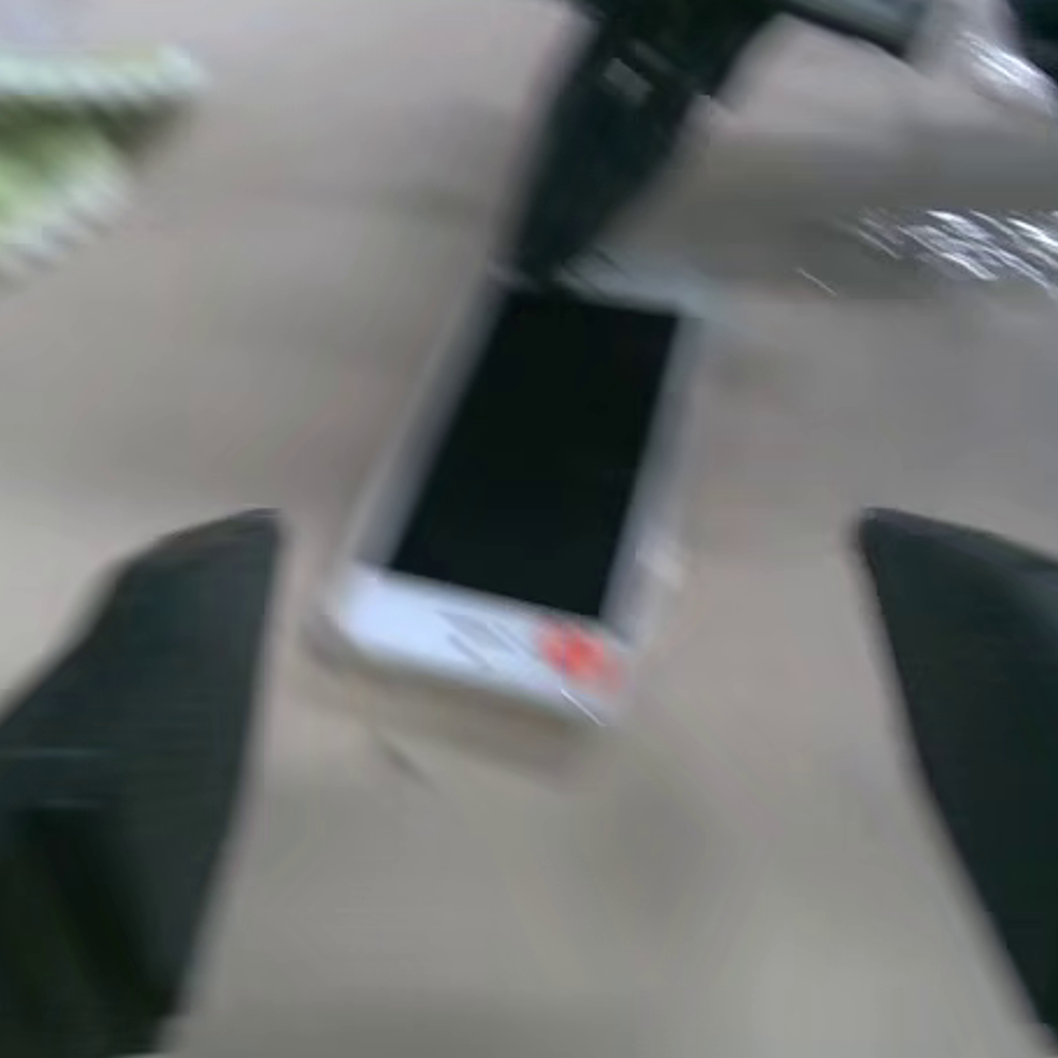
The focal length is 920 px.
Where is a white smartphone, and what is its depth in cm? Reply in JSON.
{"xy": [504, 560], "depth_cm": 18.5}
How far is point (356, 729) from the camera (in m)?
0.170
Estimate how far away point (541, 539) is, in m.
0.188
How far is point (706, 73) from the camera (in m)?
0.214
